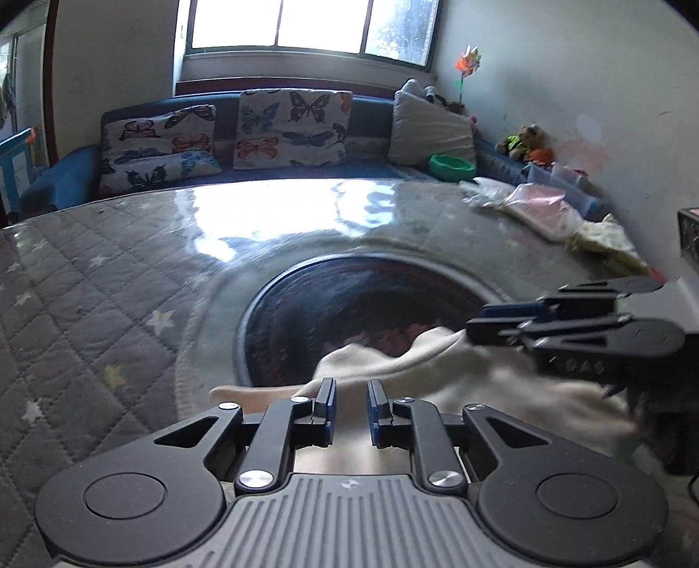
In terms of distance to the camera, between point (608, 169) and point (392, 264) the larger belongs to point (608, 169).
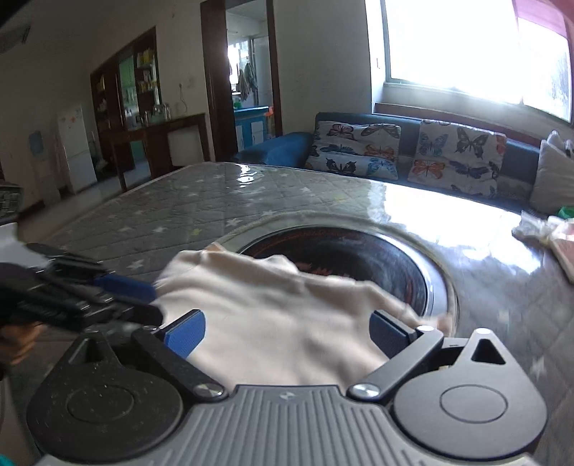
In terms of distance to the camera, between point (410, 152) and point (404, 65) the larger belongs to point (404, 65).
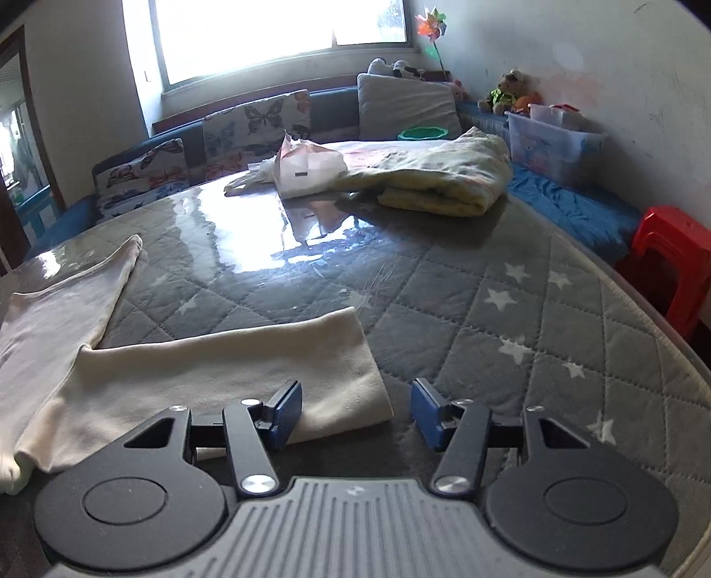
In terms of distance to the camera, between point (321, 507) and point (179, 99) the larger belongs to point (179, 99).
